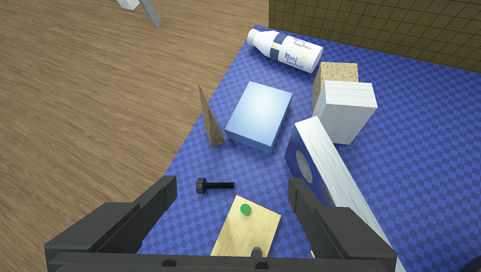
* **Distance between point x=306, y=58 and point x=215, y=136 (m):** 0.210
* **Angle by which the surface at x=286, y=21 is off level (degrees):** 90
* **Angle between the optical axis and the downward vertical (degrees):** 25
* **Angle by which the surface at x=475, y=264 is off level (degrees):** 84
